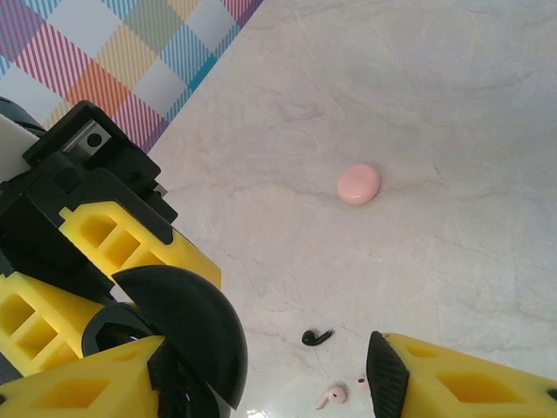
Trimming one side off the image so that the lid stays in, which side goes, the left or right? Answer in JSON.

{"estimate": "right"}

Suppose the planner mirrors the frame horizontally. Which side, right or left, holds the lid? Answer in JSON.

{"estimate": "right"}

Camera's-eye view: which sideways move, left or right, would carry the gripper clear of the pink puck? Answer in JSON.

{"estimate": "left"}

